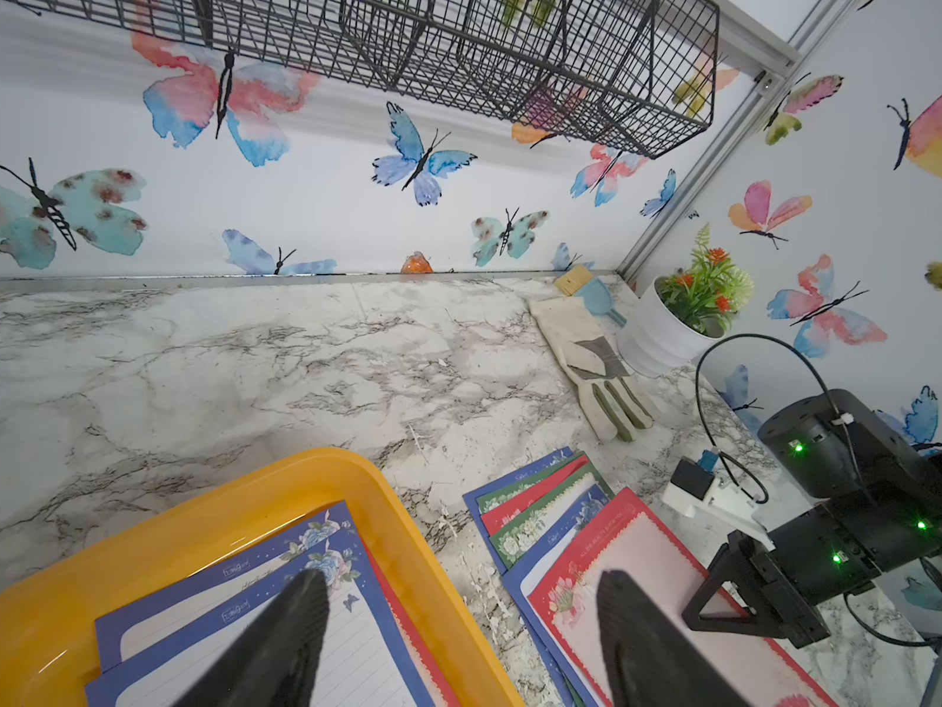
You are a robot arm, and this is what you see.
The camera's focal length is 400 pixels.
Looking down the gripper's axis, the fingertips are behind the red-bordered sheet at pixel (514, 506) by 250 mm.
To grasp the red-bordered sheet at pixel (514, 506), the jaws have to slide right.
